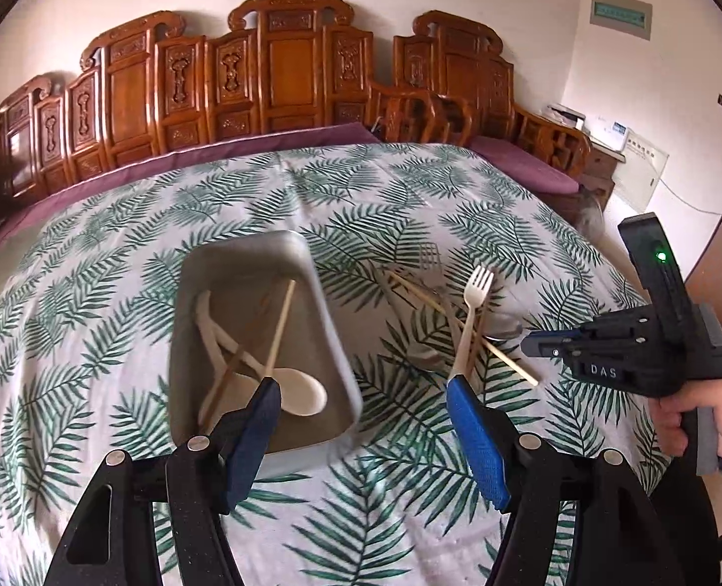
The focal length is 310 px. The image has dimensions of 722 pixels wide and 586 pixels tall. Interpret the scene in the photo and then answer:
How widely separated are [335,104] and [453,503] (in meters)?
1.359

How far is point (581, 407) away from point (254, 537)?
30.0 cm

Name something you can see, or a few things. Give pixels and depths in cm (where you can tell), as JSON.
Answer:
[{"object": "cream spoon", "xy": [300, 396], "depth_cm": 20.9}, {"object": "white wall", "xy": [616, 63]}, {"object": "grey tray", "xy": [245, 263], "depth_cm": 29.9}]

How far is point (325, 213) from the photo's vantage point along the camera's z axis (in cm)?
42.4

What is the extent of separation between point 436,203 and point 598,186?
1511 mm

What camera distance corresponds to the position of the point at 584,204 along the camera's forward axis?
136.9cm

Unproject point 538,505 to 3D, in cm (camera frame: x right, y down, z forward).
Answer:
(4.1, 4.9, 5.0)

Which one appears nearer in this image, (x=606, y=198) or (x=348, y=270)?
(x=348, y=270)

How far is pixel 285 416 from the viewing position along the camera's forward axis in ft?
0.695

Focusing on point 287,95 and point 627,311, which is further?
point 287,95

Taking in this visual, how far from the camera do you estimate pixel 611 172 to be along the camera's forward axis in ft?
4.006

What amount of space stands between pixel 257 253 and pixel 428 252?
0.205 metres

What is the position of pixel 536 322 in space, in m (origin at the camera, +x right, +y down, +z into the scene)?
(0.196, 0.032, 0.304)

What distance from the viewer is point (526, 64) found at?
48.61 inches

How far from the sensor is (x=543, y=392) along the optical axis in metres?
0.240

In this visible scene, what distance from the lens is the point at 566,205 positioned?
3.497 ft

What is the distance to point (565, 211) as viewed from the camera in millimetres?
1095

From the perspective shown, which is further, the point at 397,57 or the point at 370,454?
the point at 397,57
